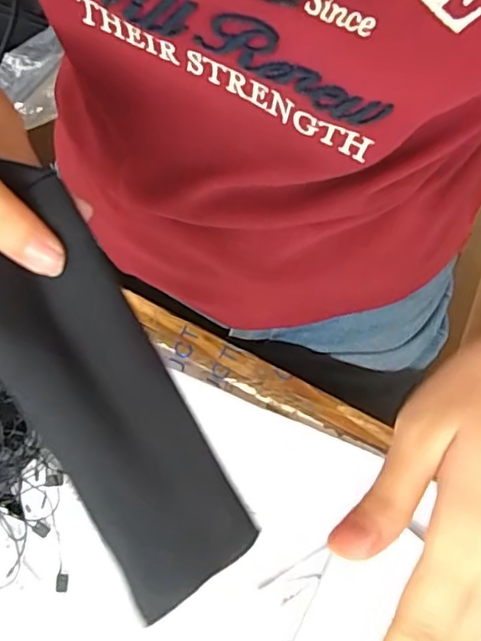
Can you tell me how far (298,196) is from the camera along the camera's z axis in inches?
11.56

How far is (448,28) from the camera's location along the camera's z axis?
0.199 meters

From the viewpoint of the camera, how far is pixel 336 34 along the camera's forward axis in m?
0.211

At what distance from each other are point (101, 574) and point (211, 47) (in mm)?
312

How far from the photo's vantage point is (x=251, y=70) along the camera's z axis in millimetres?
247

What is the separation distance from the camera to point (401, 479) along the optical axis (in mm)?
218

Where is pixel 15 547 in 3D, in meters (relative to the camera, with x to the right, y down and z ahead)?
(-0.144, 0.144, 0.352)

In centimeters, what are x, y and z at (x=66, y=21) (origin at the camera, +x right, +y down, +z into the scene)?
(-9.0, -15.2, 27.6)

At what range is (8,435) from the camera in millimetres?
356

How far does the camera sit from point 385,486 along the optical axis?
0.221m

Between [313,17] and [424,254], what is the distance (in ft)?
0.650

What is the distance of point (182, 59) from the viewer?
270 mm

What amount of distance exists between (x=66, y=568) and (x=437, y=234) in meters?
0.317

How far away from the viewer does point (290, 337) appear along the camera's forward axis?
0.428 metres

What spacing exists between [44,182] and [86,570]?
0.276 meters

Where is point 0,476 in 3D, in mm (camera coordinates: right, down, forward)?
(-157, 101, 356)
